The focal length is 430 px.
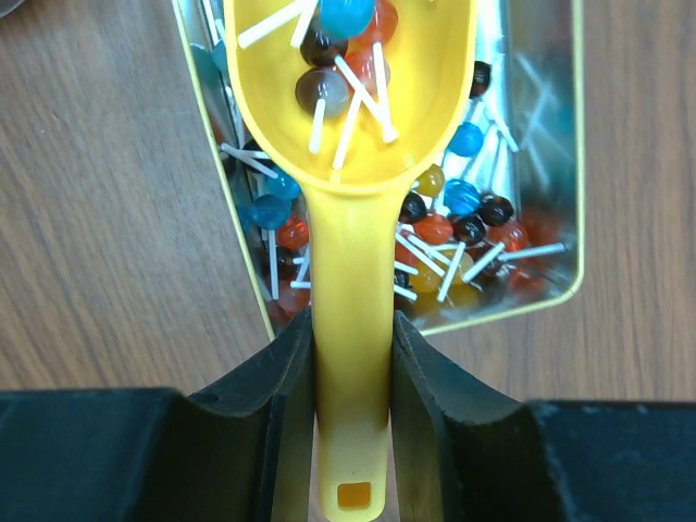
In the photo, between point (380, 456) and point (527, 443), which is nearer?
point (527, 443)

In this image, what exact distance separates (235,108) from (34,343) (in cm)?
13.6

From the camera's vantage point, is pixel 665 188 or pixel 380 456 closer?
pixel 380 456

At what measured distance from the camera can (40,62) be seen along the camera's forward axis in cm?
15.8

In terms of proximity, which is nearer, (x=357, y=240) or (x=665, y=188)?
(x=357, y=240)

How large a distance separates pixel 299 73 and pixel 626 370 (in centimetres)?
22.8

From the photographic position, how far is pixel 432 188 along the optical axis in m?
0.176

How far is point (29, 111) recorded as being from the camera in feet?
0.531

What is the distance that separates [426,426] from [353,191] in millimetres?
56

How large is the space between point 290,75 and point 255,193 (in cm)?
6.9

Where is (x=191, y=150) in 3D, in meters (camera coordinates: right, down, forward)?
(-0.067, -0.048, 0.173)

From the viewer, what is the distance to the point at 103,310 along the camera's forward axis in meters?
0.187

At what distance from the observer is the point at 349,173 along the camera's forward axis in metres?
0.109

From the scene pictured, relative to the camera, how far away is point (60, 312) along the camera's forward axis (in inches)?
7.27

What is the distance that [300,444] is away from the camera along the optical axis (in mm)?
102

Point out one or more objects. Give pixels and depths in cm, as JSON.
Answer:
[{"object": "gold tin", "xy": [544, 163], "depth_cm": 17.2}, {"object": "yellow scoop", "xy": [353, 163], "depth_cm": 11.3}]

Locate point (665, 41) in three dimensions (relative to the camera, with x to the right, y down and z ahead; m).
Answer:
(0.135, -0.099, 0.185)

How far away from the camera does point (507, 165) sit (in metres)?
0.182
